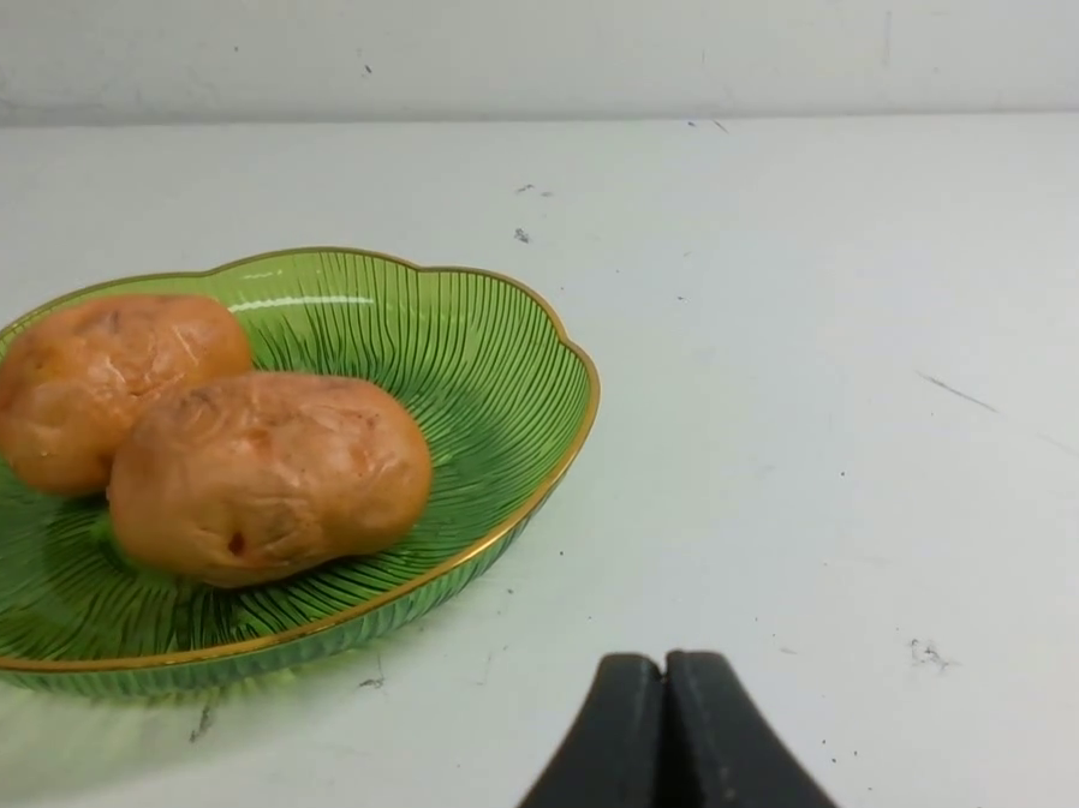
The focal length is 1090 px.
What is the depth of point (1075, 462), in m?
0.416
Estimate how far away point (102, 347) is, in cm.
33.3
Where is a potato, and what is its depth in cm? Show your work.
Pixel: (275, 464)
Endpoints: (111, 514), (422, 436)
Size in pixels = sqrt((422 - 111)^2 + (514 - 436)^2) = 321 px
Real size ≈ 9.4 cm
Distance = focal length * real size / size in pixels = 1090 * 9.4 / 321 = 31.9 cm
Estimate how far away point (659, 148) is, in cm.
71.0
